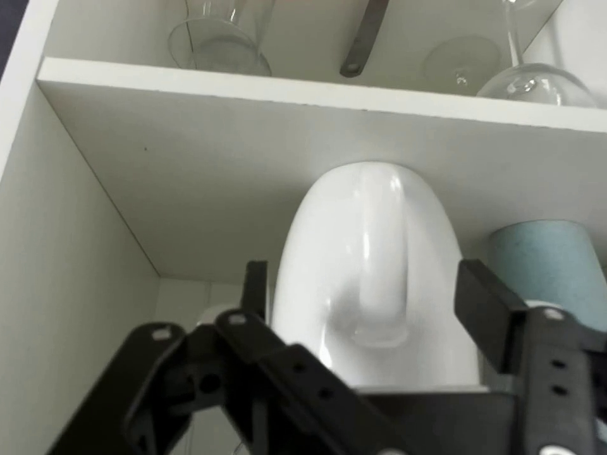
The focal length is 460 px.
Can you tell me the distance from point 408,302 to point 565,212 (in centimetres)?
13.1

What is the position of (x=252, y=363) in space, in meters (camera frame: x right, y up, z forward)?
(-0.011, -0.029, 0.097)

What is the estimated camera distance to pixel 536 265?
10.68 inches

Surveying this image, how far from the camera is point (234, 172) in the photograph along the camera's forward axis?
0.242 metres

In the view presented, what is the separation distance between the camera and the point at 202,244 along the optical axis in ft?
1.121

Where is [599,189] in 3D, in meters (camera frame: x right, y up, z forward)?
(0.150, 0.020, 0.246)

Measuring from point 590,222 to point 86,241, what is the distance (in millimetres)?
287

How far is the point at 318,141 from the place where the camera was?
215 mm

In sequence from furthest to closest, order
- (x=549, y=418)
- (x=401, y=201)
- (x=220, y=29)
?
(x=220, y=29), (x=401, y=201), (x=549, y=418)

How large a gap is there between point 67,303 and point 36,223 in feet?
0.184

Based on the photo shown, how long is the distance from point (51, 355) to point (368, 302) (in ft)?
0.494

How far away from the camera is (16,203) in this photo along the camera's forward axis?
6.78 inches

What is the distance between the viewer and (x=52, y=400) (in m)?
0.217

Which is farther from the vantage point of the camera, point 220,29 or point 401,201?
point 220,29

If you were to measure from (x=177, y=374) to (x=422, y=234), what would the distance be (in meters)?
0.142

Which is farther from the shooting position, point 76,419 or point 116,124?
point 116,124

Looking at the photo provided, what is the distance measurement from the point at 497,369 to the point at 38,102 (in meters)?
0.193

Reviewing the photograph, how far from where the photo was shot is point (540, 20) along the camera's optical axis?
45.3 centimetres

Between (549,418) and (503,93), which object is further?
(503,93)

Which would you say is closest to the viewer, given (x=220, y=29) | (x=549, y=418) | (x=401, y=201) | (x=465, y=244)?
(x=549, y=418)

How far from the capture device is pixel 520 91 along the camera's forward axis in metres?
0.349

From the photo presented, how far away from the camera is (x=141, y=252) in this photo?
0.357m

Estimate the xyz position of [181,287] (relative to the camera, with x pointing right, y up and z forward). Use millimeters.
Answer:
(-115, -57, 430)
